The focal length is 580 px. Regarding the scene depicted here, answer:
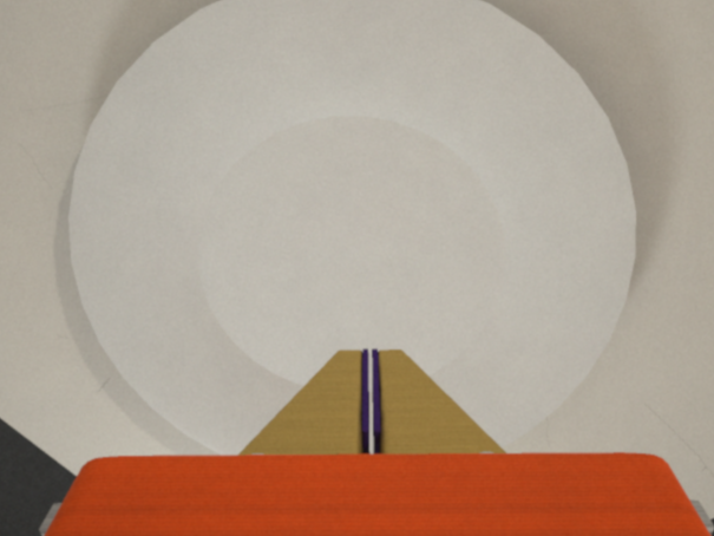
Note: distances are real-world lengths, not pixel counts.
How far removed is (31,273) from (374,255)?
0.483 feet

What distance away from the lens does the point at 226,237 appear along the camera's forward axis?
23.4cm

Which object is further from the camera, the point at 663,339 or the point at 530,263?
the point at 663,339

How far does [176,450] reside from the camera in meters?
0.291

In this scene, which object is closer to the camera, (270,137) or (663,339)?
(270,137)

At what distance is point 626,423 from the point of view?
0.914ft

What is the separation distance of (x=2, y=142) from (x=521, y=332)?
221 mm

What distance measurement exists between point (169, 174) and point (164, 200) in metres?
0.011

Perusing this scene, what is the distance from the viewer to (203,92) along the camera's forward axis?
202 millimetres

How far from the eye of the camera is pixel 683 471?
0.958ft

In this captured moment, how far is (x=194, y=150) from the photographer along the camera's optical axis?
0.699 ft

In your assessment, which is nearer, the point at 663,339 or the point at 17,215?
the point at 17,215

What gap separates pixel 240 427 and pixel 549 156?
0.178 metres

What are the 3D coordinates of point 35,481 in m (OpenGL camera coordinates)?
(-0.691, -0.458, -1.248)

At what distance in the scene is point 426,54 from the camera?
195 mm

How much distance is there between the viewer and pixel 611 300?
0.765 ft

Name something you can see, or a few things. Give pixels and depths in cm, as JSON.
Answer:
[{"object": "plate", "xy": [351, 207], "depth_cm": 22.7}]

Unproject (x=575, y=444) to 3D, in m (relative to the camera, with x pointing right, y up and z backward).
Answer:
(0.107, -0.087, -0.285)
